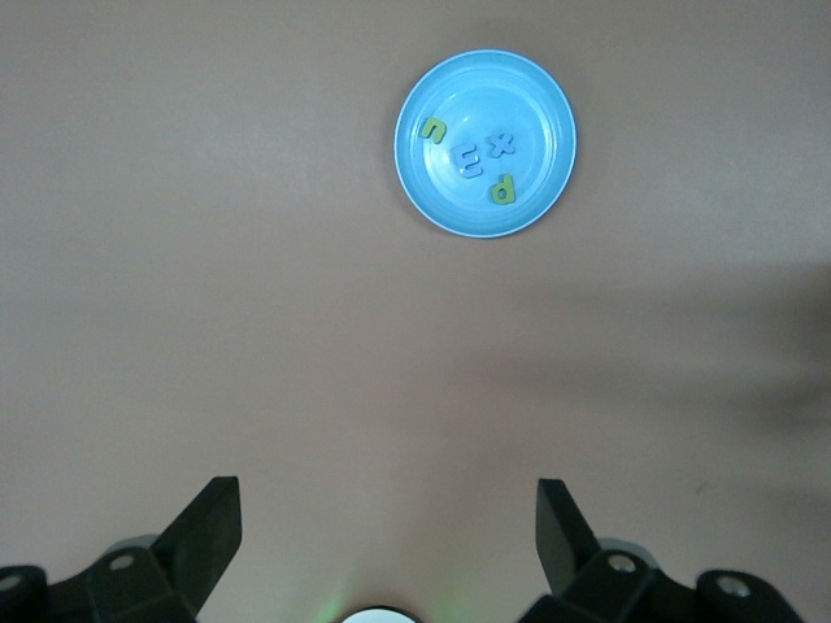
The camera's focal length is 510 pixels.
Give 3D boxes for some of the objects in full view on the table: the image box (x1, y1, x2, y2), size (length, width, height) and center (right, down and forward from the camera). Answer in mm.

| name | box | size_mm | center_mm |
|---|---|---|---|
| blue plate | [393, 49, 577, 238] | [195, 194, 21] | [77, -186, 569] |

